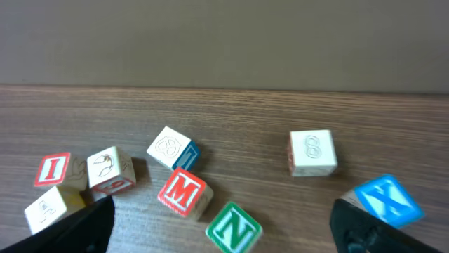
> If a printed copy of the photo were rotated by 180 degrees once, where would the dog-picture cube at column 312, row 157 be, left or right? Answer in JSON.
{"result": "left"}
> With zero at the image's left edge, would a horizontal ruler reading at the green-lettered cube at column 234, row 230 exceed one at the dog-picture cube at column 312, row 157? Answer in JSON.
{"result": "no"}
